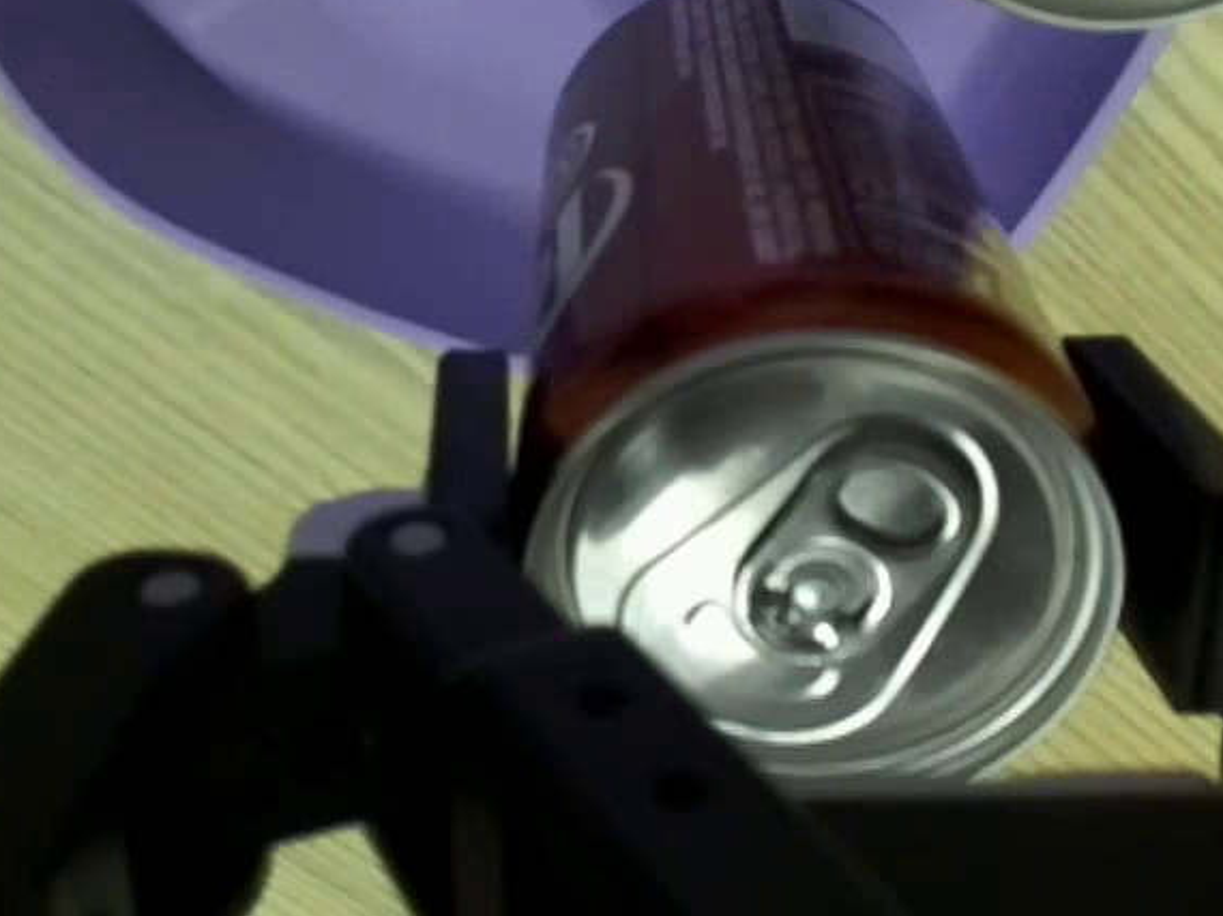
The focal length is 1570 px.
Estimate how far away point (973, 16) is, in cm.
26.1
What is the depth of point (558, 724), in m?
0.09
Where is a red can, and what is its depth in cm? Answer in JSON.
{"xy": [767, 209], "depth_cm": 15.0}
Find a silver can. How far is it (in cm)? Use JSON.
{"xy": [822, 520], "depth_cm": 14.1}
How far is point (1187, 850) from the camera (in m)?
0.09
